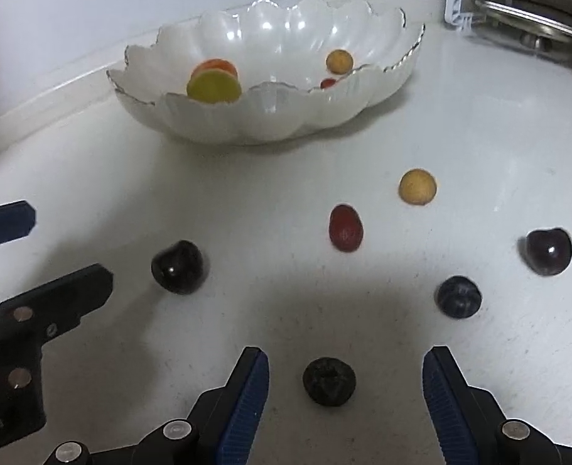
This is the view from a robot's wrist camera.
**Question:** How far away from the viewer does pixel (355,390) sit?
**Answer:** 15.9 centimeters.

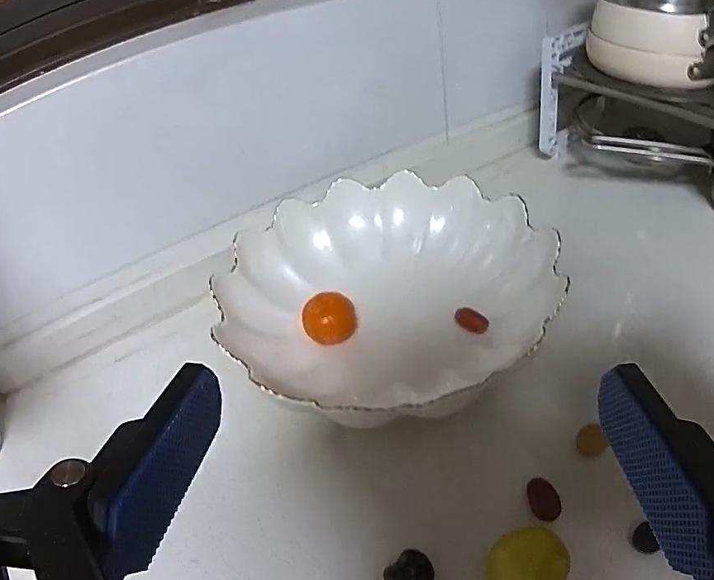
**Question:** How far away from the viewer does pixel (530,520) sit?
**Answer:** 29.0 centimeters.

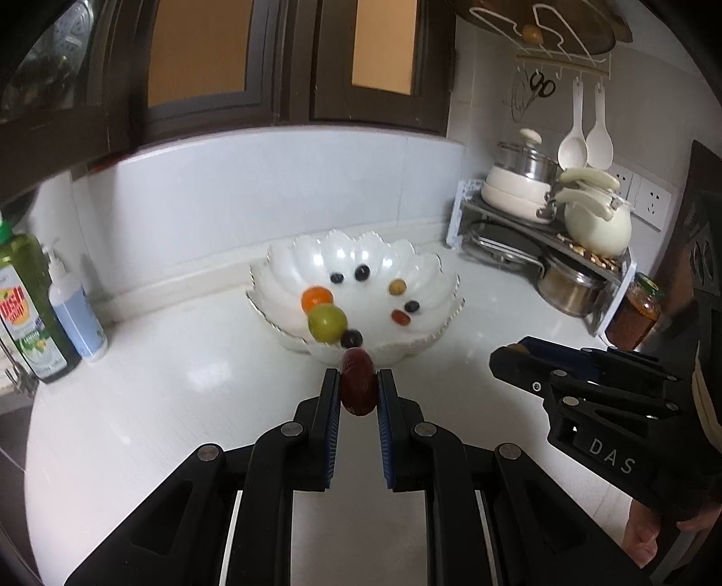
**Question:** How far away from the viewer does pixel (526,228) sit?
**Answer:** 44.1 centimeters.

